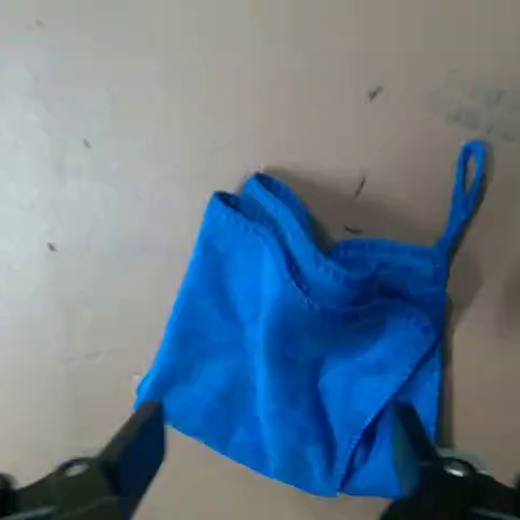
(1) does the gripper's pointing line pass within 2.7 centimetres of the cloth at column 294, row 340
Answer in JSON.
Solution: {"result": true}
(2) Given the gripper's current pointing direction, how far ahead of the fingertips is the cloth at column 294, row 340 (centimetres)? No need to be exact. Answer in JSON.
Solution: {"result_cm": 3}
